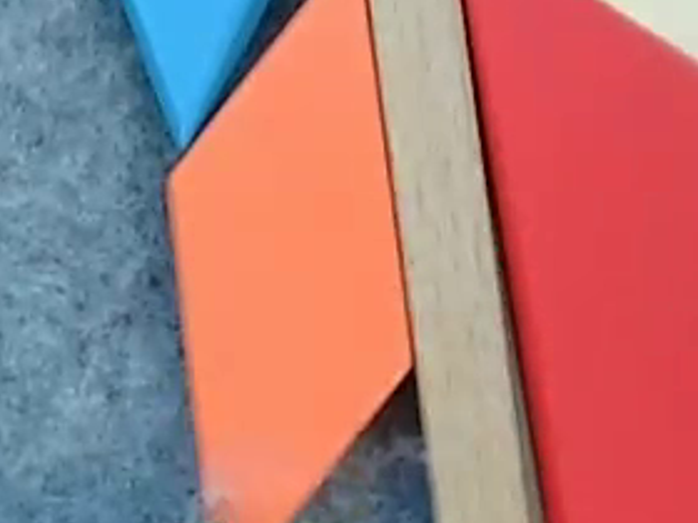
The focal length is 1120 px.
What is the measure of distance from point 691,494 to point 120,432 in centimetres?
6.3

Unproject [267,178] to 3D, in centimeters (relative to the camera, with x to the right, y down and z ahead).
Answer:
(-0.9, -0.9, 12.7)

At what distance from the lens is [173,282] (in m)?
0.133

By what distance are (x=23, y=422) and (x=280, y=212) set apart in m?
0.039

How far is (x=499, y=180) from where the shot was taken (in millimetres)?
123

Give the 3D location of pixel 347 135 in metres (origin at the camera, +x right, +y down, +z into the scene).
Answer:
(0.000, -0.014, 0.128)

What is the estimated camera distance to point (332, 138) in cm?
12.8

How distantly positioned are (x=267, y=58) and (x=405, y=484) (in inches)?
2.00

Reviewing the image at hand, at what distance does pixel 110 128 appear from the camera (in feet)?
0.447

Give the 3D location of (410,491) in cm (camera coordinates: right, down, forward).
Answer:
(0.7, 2.6, 12.8)

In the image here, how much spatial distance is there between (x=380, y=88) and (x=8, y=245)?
48mm

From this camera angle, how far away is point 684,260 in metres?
0.119

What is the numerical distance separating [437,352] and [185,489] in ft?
0.110

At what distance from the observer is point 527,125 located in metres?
0.123

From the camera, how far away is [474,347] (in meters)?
0.121

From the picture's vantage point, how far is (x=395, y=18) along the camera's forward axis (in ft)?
0.421

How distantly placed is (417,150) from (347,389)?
2.7 cm

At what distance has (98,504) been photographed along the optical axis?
128 mm
